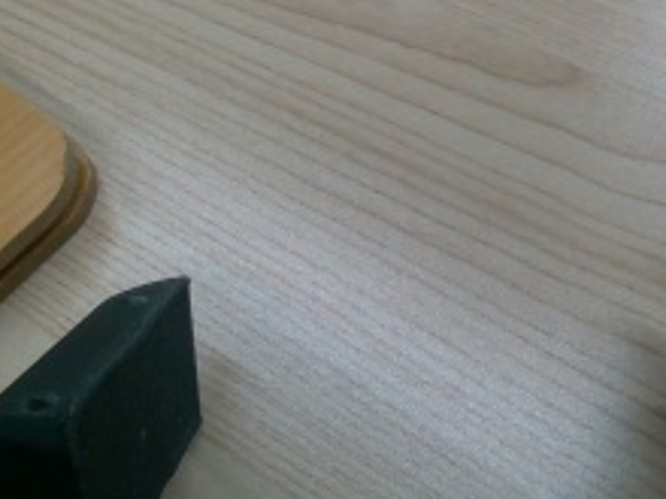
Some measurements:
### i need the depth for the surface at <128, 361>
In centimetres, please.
approx. 7.1 centimetres

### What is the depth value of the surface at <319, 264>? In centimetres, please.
approx. 11.3 centimetres

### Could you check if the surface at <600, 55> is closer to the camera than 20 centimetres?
yes

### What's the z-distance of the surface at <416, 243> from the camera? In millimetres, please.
approx. 113 millimetres

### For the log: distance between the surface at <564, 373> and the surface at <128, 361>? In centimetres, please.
approx. 6.6 centimetres

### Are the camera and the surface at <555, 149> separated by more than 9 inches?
no

